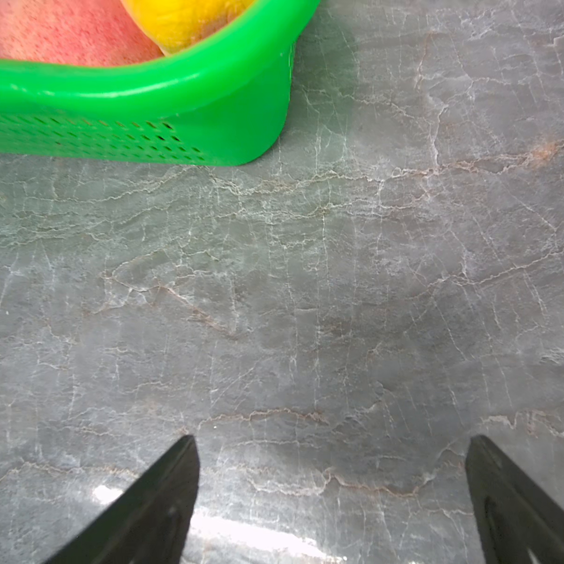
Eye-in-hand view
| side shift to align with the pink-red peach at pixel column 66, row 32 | Left by 0.110m |
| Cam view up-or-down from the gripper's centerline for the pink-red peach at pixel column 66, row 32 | Up |
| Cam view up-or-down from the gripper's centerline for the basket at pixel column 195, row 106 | Up |
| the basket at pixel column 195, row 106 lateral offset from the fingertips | Left by 0.044m |
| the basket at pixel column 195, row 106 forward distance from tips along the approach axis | 0.052m |
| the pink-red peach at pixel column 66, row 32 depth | 0.132m |
